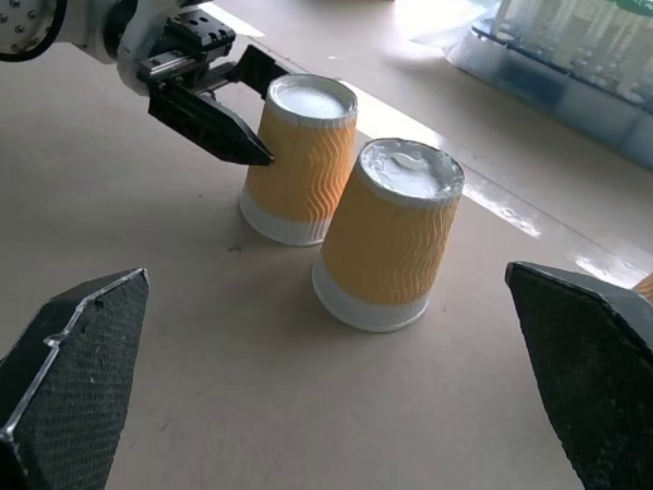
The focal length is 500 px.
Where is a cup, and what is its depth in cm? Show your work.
Position in the image: (289, 198)
Opposite edges: (280, 241), (322, 77)
Apparent size = √((322 - 280)² + (241 - 77)²) = 169 px
Actual size ≈ 10.3 cm
Distance from the camera = focal length · actual size / apparent size = 500 · 10.3 / 169 = 30.5 cm
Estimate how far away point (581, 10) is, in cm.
42.6
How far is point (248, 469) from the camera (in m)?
0.21
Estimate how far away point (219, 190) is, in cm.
34.5
